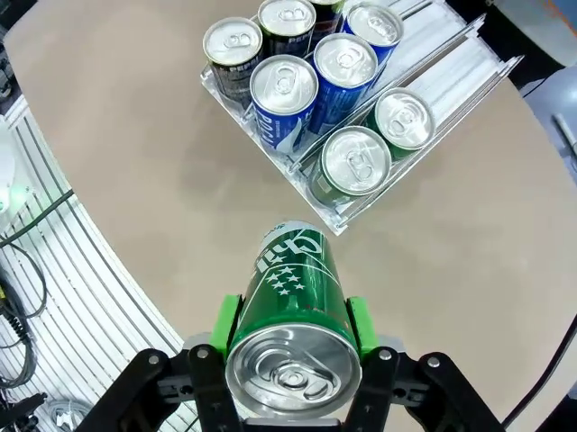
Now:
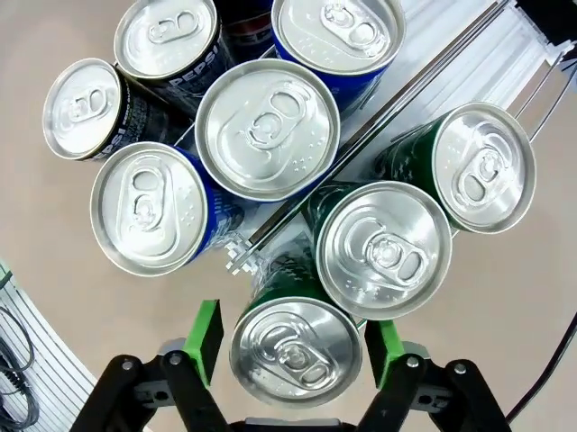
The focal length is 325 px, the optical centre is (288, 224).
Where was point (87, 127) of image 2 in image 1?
[237, 51]
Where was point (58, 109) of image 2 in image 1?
[213, 39]
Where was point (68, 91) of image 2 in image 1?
[222, 31]
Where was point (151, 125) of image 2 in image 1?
hidden
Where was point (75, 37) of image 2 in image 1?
[168, 18]
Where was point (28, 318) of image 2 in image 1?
[49, 264]
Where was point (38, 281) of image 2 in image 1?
[102, 196]
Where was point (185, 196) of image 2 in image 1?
[305, 82]
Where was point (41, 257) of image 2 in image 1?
[112, 176]
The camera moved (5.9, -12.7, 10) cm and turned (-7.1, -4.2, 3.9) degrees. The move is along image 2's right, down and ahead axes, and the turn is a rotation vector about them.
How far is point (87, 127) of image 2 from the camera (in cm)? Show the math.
Same point in image 1: (237, 51)
Lens distortion: too large to triangulate
Depth ≈ 13.0 cm
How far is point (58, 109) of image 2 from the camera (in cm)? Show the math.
Same point in image 1: (213, 39)
Lens distortion: too large to triangulate
Depth ≈ 13.0 cm
